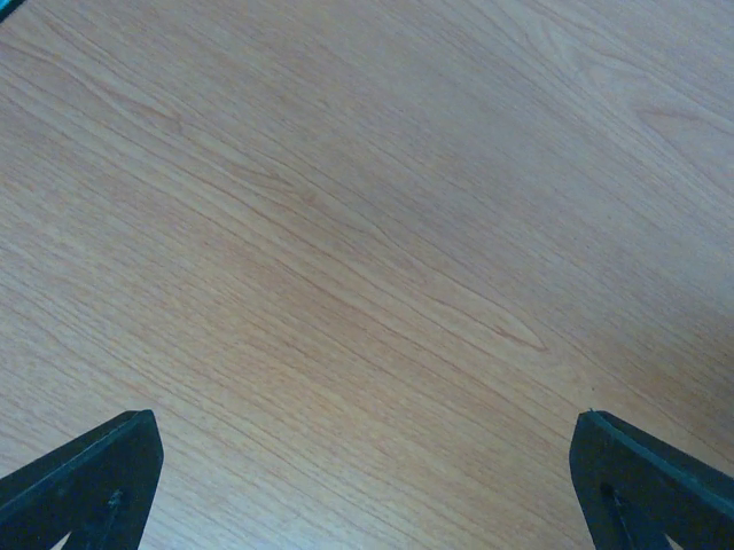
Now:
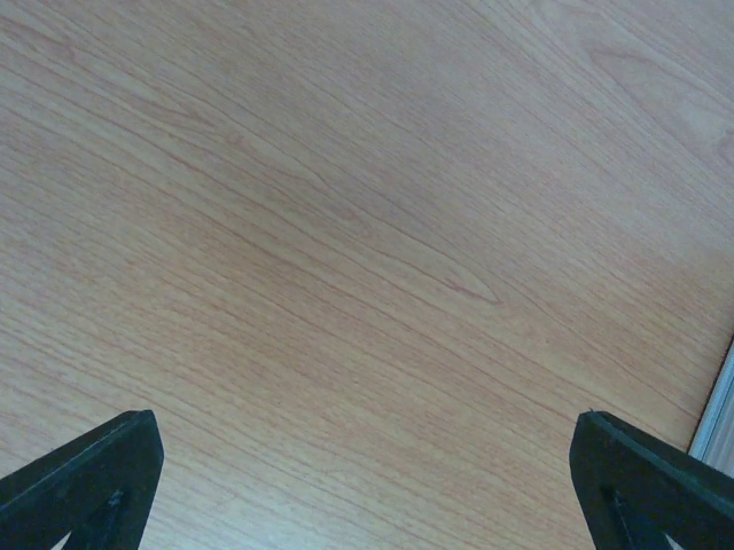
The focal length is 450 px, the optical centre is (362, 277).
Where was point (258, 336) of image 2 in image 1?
[323, 371]
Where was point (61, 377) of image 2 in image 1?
[158, 399]
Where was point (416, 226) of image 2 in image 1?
[468, 276]
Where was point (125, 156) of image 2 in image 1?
[218, 211]
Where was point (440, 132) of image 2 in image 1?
[492, 189]
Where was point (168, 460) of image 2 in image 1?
[241, 478]
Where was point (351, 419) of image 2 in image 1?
[403, 453]
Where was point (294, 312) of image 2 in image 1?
[355, 351]
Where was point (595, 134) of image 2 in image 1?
[643, 190]
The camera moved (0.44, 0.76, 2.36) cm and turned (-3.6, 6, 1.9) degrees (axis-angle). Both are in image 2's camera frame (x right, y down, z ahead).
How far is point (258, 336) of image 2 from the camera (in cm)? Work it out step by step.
Same point in image 1: (323, 371)
Lens distortion: small
Without the rotation = (323, 371) rotated by (3.6, -6, -1.9) degrees = (278, 345)
Shift in x = 278 − 258 = 20 px
Pixels from centre = 278 − 362 = -84 px
Depth = (focal length × move right − pixels from centre × move ahead) / shift = (450 × 0.44 − (-84) × 2.36) / 20 = (198 − (-198.24)) / 20 = 396.24 / 20 = 19.8 cm
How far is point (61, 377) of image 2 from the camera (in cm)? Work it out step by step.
Same point in image 1: (158, 399)
Lens distortion: small
Without the rotation = (158, 399) rotated by (3.6, -6, -1.9) degrees = (106, 383)
Shift in x = 106 − 61 = 45 px
Pixels from centre = 106 − 362 = -256 px
Depth = (focal length × move right − pixels from centre × move ahead) / shift = (450 × 0.44 − (-256) × 2.36) / 45 = (198 − (-604.16)) / 45 = 802.16 / 45 = 17.8 cm
